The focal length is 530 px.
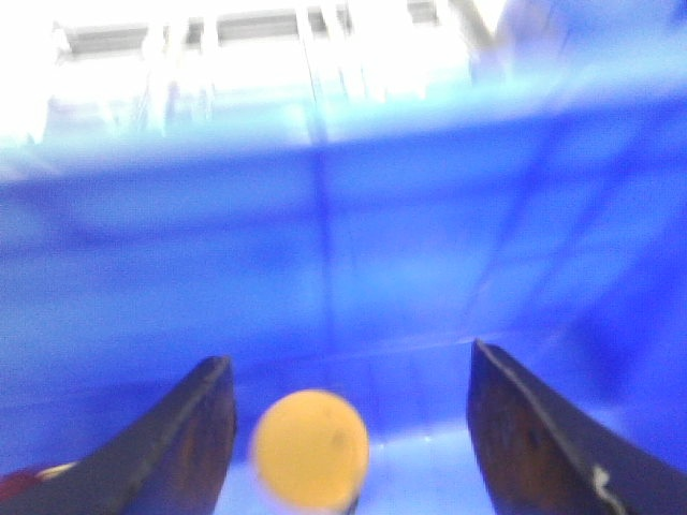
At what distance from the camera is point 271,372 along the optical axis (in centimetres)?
27.0

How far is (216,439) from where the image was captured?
3.96 inches

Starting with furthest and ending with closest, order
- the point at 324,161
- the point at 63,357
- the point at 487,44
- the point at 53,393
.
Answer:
1. the point at 487,44
2. the point at 53,393
3. the point at 63,357
4. the point at 324,161

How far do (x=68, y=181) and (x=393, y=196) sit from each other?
9.3 centimetres

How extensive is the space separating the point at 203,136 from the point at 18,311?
10.5 cm

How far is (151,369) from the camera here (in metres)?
0.25

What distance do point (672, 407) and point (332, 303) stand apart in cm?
14.4

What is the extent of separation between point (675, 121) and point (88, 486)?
177mm

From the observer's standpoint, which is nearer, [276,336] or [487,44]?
[276,336]

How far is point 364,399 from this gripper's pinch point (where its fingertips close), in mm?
156

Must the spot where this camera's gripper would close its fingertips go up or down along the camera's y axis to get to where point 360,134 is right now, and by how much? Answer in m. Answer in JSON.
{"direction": "up", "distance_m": 0.062}

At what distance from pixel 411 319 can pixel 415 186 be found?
9.7 cm

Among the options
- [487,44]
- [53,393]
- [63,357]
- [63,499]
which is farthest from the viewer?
[487,44]

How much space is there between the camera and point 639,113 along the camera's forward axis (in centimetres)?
15.6

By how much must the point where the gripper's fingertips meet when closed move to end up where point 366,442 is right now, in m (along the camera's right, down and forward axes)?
(0.006, 0.036, 0.067)

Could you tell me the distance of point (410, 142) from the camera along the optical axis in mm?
150

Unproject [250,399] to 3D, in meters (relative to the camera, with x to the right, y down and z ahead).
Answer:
(-0.045, 0.077, 0.265)

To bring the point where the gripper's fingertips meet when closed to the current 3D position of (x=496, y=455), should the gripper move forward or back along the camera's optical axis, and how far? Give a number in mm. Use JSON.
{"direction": "back", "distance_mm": 17}

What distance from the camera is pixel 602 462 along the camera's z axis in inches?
2.79

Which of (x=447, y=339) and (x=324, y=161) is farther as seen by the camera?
(x=447, y=339)

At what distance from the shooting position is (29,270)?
0.560 feet

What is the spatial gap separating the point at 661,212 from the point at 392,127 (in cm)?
11.8

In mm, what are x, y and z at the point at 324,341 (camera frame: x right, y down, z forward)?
(-7, 46, 253)

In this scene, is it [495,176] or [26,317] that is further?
[26,317]

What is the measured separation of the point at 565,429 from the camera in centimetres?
7.9

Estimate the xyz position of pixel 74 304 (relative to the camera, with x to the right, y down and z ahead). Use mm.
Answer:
(-95, 21, 190)

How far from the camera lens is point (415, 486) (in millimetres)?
246
